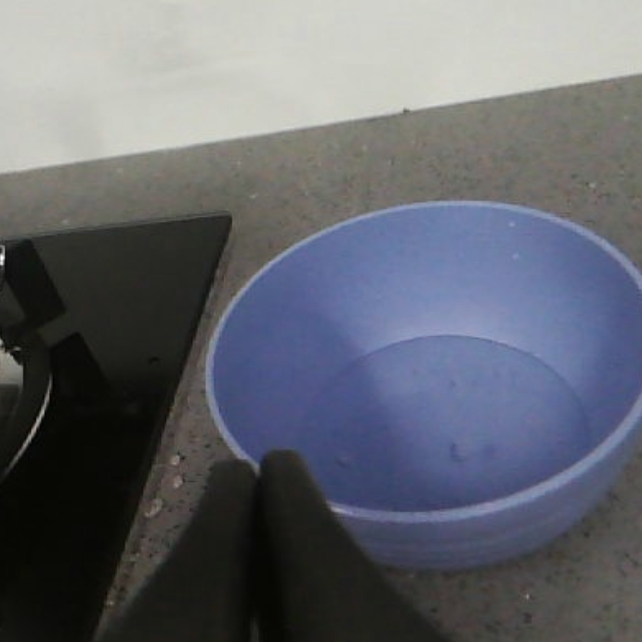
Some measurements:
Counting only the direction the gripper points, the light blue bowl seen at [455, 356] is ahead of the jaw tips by 20 centimeters.
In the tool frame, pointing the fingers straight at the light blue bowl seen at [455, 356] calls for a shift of 8 centimeters right and 7 centimeters down.
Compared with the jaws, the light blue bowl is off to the right.
